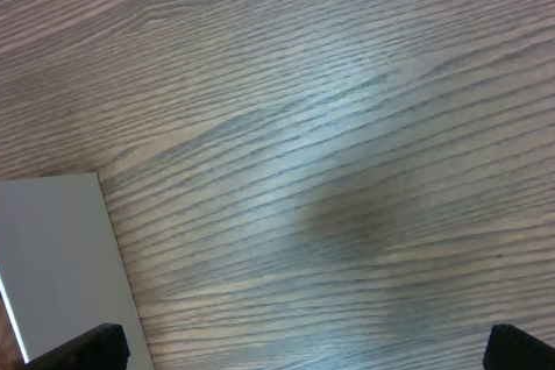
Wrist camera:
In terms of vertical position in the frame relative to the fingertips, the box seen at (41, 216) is further up.
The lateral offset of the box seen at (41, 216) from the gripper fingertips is 16 centimeters to the left.
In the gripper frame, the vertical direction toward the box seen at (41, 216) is down.
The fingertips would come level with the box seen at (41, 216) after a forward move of 13 centimeters.
